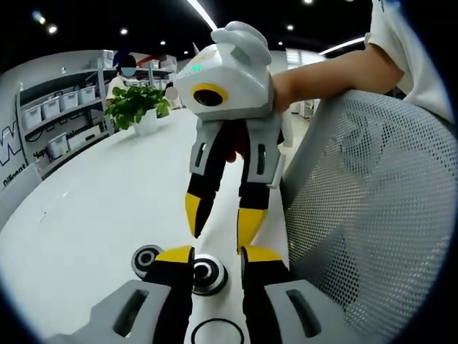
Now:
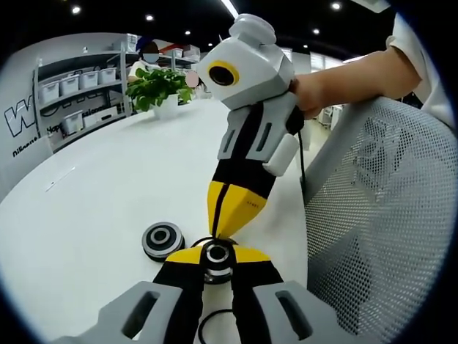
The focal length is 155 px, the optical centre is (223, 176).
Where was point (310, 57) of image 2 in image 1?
[286, 53]
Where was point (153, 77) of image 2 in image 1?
[130, 94]
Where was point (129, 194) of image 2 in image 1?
[116, 218]
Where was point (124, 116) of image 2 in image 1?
[108, 135]
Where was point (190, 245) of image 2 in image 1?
hidden
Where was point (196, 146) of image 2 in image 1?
[175, 161]
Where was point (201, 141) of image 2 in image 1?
[180, 156]
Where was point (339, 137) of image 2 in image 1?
[314, 136]
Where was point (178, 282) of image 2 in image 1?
on the gripper
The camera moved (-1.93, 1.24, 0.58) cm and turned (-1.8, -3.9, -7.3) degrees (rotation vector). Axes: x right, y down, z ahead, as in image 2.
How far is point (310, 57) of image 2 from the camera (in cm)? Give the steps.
In image 1: (286, 53)
Lens distortion: too large to triangulate
Depth by eye ≈ 354.6 cm
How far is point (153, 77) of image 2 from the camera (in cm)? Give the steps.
In image 1: (130, 94)
Lens distortion: too large to triangulate
Depth by eye ≈ 60.0 cm
